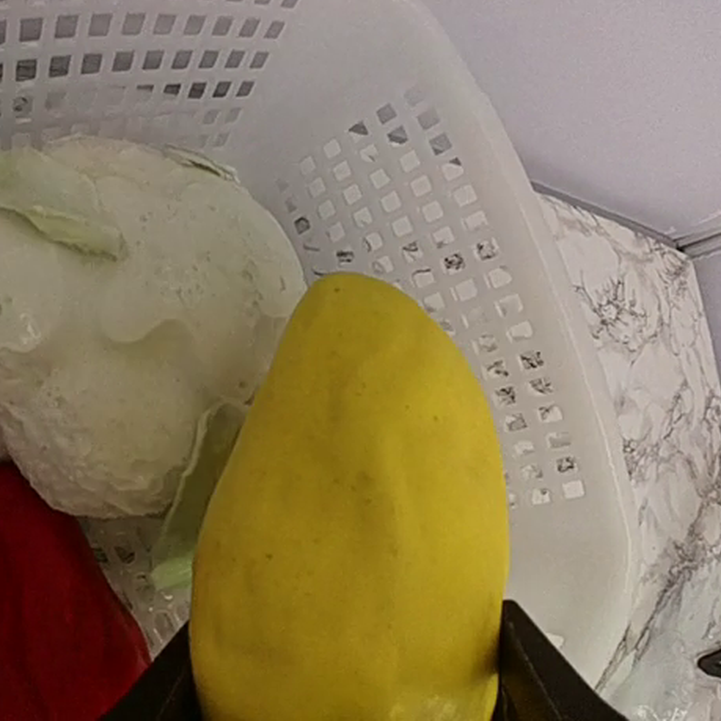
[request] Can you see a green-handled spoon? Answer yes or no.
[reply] No
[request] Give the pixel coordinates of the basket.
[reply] column 468, row 203
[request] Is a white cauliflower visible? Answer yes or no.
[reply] Yes
